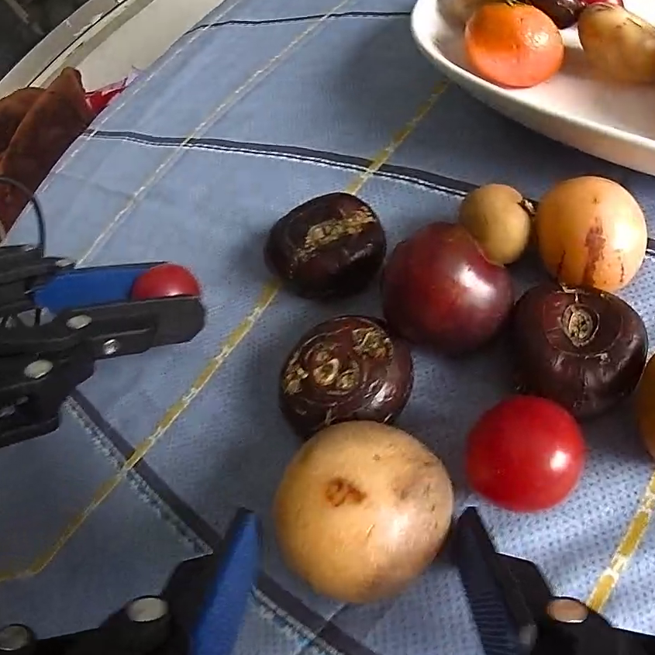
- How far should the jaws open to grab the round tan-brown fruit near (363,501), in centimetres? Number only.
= 4.1
